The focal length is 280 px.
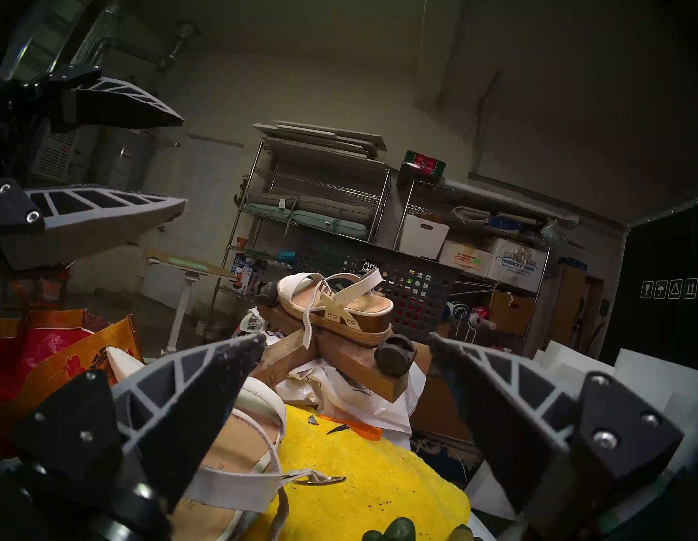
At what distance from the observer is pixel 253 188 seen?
9.239ft

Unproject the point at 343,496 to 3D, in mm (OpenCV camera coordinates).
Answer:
(-5, 207, 230)

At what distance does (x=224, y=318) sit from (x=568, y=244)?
3.260 meters

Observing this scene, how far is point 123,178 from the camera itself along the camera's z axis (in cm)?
279.9

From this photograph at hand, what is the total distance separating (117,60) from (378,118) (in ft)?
9.803

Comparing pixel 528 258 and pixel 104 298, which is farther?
pixel 104 298

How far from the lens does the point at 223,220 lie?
2.925 meters

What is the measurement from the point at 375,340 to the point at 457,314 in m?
1.875

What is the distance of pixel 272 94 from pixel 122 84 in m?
3.308

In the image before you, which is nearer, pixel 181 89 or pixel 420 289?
pixel 420 289

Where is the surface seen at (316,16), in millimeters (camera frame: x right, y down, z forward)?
(-309, -2420, 2245)

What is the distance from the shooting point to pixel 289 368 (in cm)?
40.5

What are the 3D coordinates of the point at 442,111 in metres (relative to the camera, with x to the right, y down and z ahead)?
(0.916, -1.550, 2.535)

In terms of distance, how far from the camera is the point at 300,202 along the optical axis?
7.978ft

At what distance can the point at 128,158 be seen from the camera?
9.045 ft

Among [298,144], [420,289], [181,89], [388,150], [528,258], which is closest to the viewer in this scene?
[420,289]

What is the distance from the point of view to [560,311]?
2.291 metres

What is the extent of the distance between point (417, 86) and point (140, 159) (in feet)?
10.508

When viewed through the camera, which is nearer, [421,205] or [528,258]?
[528,258]

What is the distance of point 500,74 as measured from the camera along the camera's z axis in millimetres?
2114

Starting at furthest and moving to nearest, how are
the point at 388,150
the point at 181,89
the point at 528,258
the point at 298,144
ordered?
the point at 181,89 > the point at 388,150 > the point at 298,144 > the point at 528,258

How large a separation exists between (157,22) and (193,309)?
11.403 feet

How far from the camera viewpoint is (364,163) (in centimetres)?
228.7
